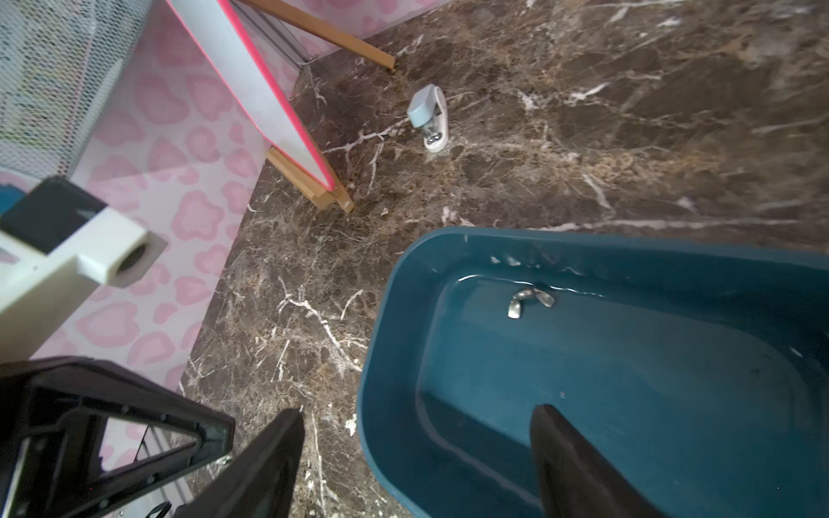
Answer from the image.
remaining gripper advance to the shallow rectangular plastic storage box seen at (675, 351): 69 mm
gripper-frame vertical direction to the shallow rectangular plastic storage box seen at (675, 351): down
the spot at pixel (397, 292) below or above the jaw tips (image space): above
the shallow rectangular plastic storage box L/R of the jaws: right
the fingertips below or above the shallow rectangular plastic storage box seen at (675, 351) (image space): below
